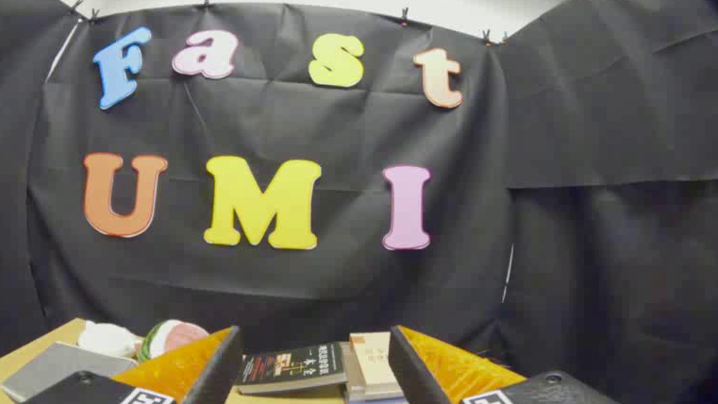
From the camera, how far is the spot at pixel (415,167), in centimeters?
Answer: The camera is 99.1cm from the spot at pixel (415,167).
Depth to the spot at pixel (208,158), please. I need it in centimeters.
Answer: 86.2cm.
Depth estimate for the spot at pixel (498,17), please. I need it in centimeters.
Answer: I'd say 115.5cm.
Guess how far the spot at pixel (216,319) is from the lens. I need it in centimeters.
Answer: Estimated at 82.7cm.
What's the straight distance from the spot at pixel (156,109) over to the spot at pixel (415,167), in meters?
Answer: Best guess: 0.918m.
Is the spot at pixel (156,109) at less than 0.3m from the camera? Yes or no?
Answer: no
